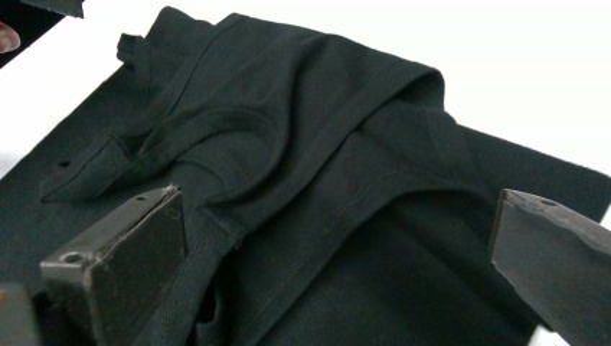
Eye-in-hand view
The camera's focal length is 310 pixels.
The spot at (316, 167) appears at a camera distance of 187 millimetres.
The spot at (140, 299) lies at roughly 69 millimetres from the camera.
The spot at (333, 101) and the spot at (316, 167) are 45 millimetres apart.
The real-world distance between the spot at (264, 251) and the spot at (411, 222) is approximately 79 millimetres.
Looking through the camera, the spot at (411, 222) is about 155 millimetres away.
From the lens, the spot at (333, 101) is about 198 millimetres away.
